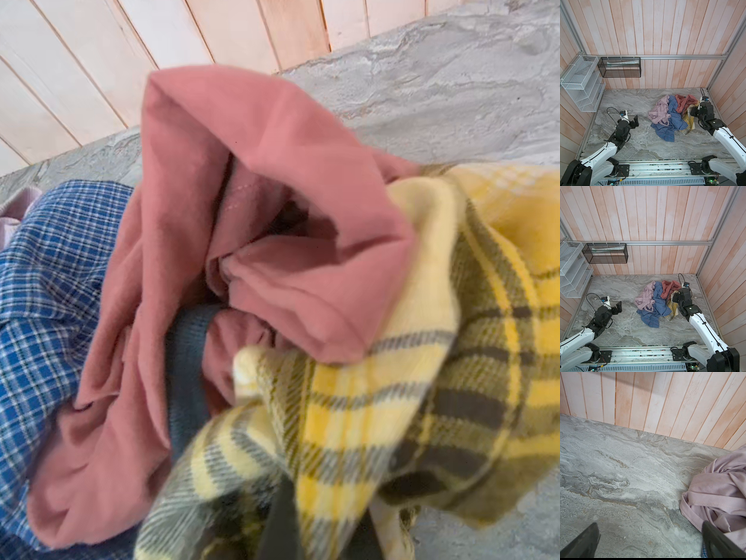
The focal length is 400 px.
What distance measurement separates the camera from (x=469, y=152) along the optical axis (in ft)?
1.11

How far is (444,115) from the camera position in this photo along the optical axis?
0.36 m

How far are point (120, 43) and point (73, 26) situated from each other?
0.04 m

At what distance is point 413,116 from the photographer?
1.234 ft

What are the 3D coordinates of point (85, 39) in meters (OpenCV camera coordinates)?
(-0.209, -0.247, 0.441)

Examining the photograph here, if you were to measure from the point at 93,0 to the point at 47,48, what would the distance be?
0.08 meters

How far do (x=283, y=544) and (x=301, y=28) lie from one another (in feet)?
1.63

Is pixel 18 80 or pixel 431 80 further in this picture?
pixel 18 80

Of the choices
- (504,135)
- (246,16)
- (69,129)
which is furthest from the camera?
(69,129)

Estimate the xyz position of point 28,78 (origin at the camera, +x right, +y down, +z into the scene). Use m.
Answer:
(-0.283, -0.217, 0.472)

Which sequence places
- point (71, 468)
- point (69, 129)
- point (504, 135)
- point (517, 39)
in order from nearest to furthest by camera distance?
point (71, 468), point (504, 135), point (517, 39), point (69, 129)

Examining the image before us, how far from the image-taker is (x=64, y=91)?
1.601 ft

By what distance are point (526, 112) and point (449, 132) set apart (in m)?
0.07

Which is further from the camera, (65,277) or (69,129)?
(69,129)

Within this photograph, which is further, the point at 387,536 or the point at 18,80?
the point at 18,80

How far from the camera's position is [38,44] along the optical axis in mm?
441

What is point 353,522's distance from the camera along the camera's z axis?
0.222 feet

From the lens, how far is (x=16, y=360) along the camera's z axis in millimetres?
182

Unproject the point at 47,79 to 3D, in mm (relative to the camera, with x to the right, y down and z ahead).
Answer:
(-264, -217, 474)

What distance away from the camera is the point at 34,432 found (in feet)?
0.57

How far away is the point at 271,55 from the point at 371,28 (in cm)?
12.5

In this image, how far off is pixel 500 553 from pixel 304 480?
9.18 inches

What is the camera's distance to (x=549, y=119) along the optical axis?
1.071 feet
